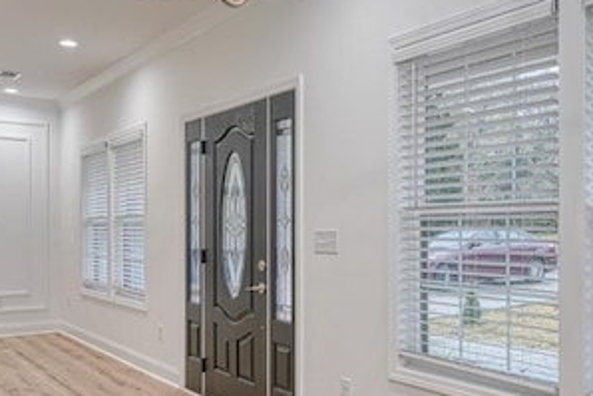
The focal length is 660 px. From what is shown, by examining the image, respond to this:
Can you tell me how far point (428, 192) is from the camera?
10.0 ft

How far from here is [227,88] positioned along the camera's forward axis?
4.78 meters

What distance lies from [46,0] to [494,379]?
4.00 metres

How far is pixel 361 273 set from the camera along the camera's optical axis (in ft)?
11.2

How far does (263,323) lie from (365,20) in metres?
2.00

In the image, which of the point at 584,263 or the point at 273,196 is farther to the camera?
the point at 273,196

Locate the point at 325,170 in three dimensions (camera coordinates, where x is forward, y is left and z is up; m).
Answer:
(3.72, -0.17, 0.15)

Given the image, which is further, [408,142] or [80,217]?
[80,217]

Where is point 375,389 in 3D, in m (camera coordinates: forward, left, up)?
(3.28, -0.41, -0.98)

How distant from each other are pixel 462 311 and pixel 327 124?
4.52 ft

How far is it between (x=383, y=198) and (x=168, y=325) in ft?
9.81

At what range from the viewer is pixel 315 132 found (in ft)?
12.5

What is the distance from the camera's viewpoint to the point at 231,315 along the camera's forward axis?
465cm

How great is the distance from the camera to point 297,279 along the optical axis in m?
3.92

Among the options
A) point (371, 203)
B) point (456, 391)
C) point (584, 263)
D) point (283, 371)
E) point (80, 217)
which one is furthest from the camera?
point (80, 217)

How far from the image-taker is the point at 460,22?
9.34 ft

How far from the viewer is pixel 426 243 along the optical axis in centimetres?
306

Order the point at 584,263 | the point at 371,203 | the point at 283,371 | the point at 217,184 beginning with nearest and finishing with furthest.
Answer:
1. the point at 584,263
2. the point at 371,203
3. the point at 283,371
4. the point at 217,184

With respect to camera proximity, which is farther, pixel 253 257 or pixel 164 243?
pixel 164 243

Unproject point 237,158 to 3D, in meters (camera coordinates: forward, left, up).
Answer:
(4.65, 0.39, 0.27)

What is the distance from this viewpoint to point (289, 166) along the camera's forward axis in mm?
4076

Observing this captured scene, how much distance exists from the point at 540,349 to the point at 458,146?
3.14 ft

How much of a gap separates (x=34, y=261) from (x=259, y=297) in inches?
196
